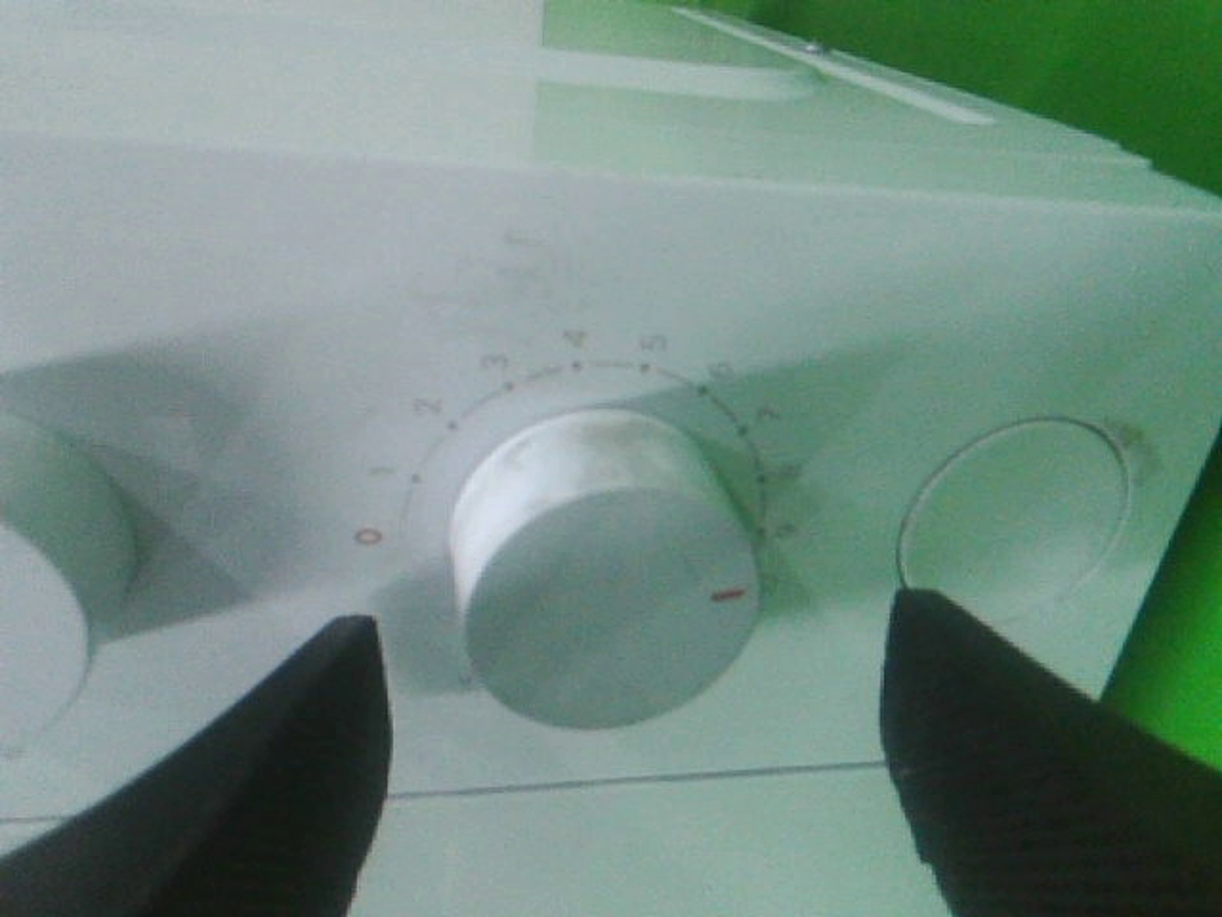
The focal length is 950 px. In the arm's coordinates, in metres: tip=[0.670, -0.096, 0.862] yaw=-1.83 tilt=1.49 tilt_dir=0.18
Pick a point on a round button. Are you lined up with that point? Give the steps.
Round button: at (1011, 518)
Where the gripper would land if it went straight down: (613, 672)
Error right in the image ≈ 0.014 m
Error up in the image ≈ 0.022 m
Image right, in the arm's axes = (cos(yaw), sin(yaw)) = (cos(-1.83), sin(-1.83)) = (-0.256, -0.967)
Image up, in the arm's axes = (-sin(yaw), cos(yaw)) = (0.967, -0.256)
Move = error right * image right + error up * image up = 0.014 * (-0.256, -0.967) + 0.022 * (0.967, -0.256) = (0.018, -0.019) m
New position = tip + move = (0.670, -0.096) + (0.018, -0.019) = (0.688, -0.115) m
Distance to move = sqrt(0.018^2 + (-0.019)^2) = 0.026 m
Lined up (within 0.02 m)? 0.026 >= 0.02, so no
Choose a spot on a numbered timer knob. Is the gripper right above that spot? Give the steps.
Numbered timer knob: at (602, 562)
Where the gripper would land if it went straight down: (613, 672)
Error right in the image ≈ 0.019 m
Error up in the image ≈ 0.003 m
Image right, in the arm's axes = (cos(yaw), sin(yaw)) = (cos(-1.83), sin(-1.83)) = (-0.256, -0.967)
Image up, in the arm's axes = (-sin(yaw), cos(yaw)) = (0.967, -0.256)
Move = error right * image right + error up * image up = 0.019 * (-0.256, -0.967) + 0.003 * (0.967, -0.256) = (-0.002, -0.019) m
New position = tip + move = (0.670, -0.096) + (-0.002, -0.019) = (0.668, -0.115) m
Distance to move = sqrt((-0.002)^2 + (-0.019)^2) = 0.019 m
Lined up (within 0.02 m)? 0.019 < 0.02, so yes
